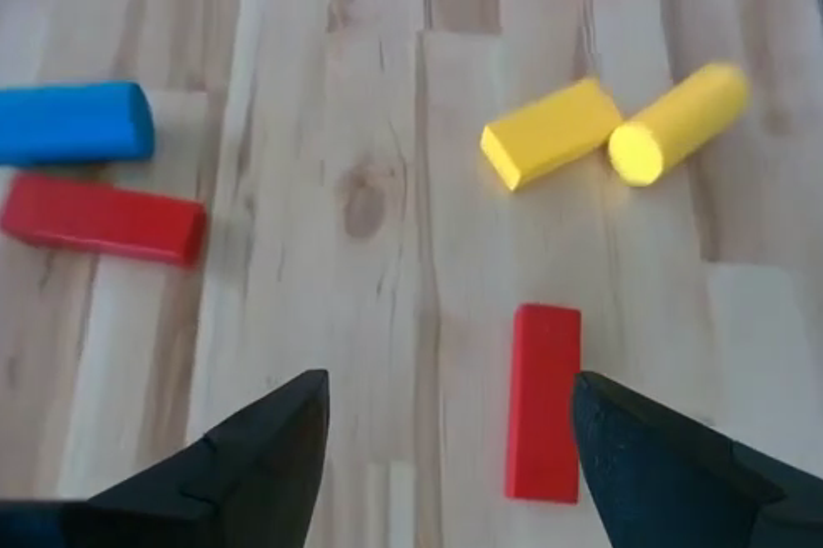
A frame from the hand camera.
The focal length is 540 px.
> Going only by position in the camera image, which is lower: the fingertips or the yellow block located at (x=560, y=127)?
The fingertips are lower in the camera image.
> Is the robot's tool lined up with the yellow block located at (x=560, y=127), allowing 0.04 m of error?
nope
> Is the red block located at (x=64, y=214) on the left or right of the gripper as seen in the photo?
Left, judging by the image.
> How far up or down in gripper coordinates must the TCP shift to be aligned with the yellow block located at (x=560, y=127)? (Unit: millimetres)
For the arm to point straight at the yellow block located at (x=560, y=127), its up/down shift in the gripper's own frame is 48 mm up.
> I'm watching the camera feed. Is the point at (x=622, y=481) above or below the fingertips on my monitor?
In the image, the point at (x=622, y=481) is below the fingertips.
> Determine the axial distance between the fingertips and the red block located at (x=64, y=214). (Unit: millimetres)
The red block located at (x=64, y=214) is 119 mm ahead.
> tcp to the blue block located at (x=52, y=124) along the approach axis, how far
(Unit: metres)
0.131 m more.
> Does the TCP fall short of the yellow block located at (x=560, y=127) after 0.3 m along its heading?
nope
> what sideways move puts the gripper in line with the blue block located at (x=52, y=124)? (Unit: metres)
About 0.155 m to the left, I think.
